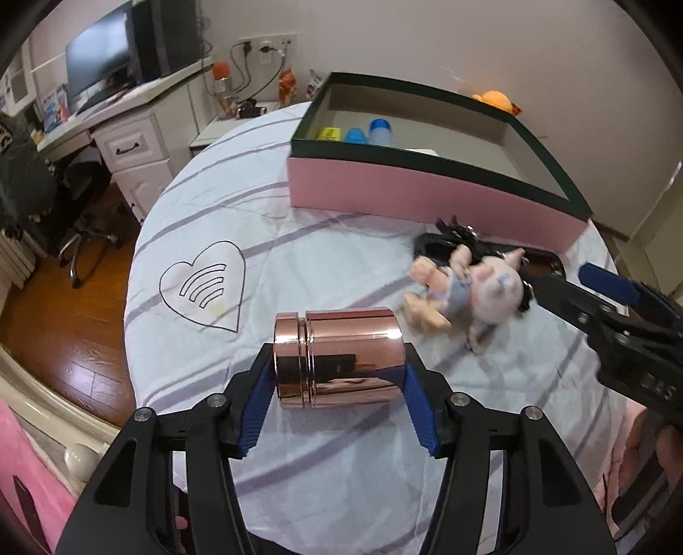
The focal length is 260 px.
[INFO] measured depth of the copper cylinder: 9.5 cm
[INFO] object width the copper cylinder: 5.0 cm
